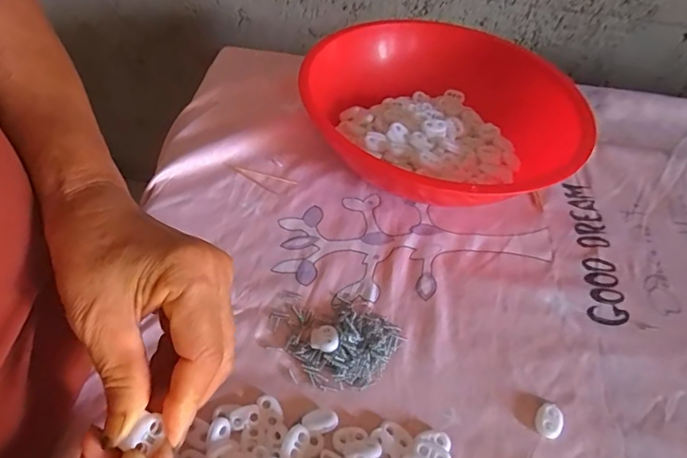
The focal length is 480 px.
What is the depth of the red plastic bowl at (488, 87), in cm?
45.2
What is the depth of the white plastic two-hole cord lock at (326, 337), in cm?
33.3
